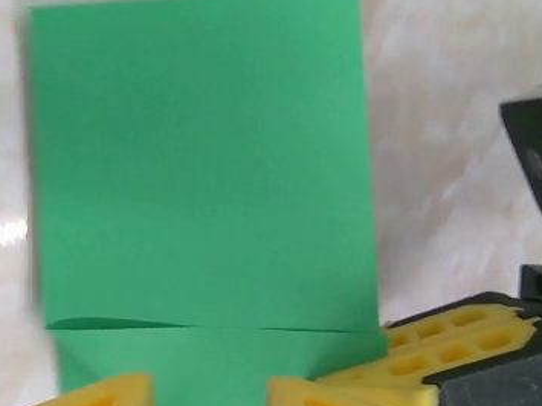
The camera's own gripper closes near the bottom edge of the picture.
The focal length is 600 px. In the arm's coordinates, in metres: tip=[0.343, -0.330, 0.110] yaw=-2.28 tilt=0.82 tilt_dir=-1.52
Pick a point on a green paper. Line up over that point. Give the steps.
Green paper: pixel (205, 194)
Spot straight below the gripper: (3, 325)
Gap right in the image ≈ 0.038 m
Gap up in the image ≈ 0.037 m
Image right, in the arm's axes = (cos(yaw), sin(yaw)) = (cos(-2.28), sin(-2.28)) = (-0.651, -0.759)
Image up, in the arm's axes = (-sin(yaw), cos(yaw)) = (0.759, -0.651)
Move = gap right · image right + gap up · image up = 0.038 · (-0.651, -0.759) + 0.037 · (0.759, -0.651) = (0.003, -0.053) m
New position = tip + move = (0.343, -0.330) + (0.003, -0.053) = (0.346, -0.383) m
Length of the move = √(0.003² + (-0.053)²) = 0.053 m
Lined up to begin with (within 0.02 m)? 0.053 ≥ 0.02, so no
